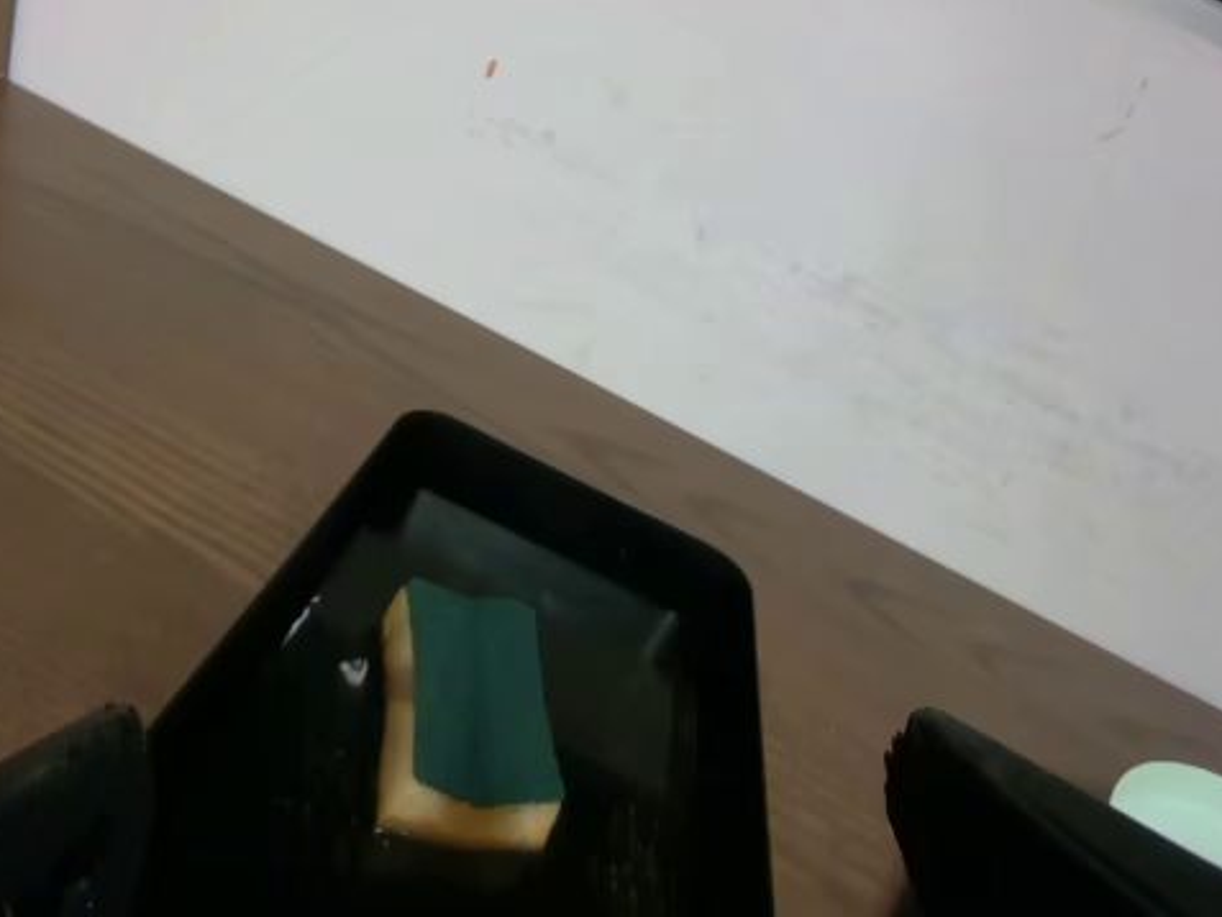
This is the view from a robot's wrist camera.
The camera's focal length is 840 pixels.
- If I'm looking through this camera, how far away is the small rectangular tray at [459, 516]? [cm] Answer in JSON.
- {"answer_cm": 41.3}
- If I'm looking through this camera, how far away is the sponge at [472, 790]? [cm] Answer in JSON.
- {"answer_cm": 25.0}
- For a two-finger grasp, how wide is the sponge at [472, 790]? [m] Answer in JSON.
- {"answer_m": 0.053}
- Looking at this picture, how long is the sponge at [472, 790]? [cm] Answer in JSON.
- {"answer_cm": 8.5}
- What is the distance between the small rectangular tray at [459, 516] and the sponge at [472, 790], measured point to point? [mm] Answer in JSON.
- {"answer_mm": 179}
